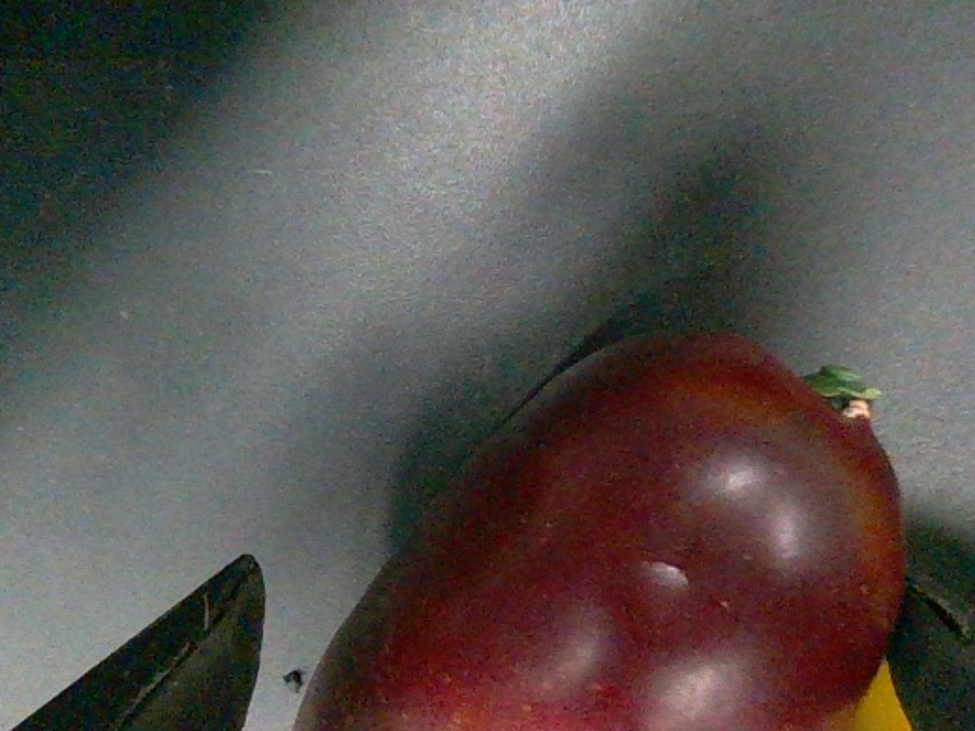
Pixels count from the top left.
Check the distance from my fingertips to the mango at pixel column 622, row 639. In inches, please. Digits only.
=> 0.8
